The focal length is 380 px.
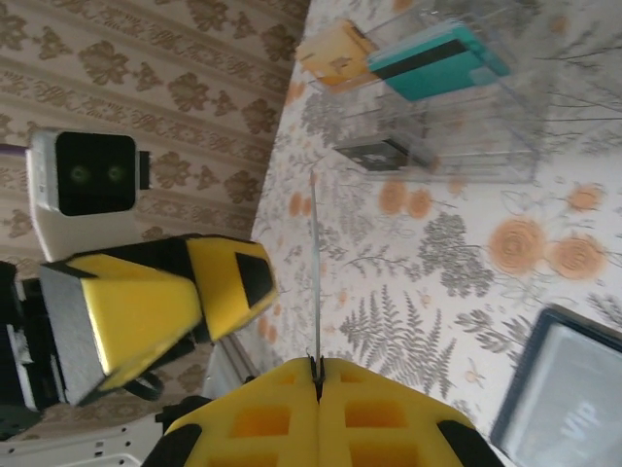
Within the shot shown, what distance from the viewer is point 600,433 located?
20.6cm

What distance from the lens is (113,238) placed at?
0.202 metres

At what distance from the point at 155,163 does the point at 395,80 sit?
0.509m

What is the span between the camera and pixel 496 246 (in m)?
0.288

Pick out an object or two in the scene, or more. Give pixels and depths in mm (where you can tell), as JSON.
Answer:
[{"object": "tan card", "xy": [335, 53], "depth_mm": 338}, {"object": "clear tray", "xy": [466, 147]}, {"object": "dark card", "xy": [374, 154], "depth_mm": 371}]

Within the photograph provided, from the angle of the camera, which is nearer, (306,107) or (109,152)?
(109,152)

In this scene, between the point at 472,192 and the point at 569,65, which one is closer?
the point at 569,65

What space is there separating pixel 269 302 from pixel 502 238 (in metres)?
0.195

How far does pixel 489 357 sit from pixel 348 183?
0.857 feet

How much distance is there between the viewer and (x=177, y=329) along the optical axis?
0.138 metres

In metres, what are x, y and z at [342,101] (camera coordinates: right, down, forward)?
(0.039, -0.178, 0.514)

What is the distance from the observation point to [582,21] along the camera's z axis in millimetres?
260

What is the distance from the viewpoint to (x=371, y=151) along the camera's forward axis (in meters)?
0.367

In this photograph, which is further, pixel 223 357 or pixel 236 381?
pixel 223 357

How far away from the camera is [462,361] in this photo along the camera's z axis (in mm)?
297

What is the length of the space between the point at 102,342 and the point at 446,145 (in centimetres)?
31.3

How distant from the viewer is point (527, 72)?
288 mm

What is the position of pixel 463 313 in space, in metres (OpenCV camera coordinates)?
(0.120, 0.064, 0.303)
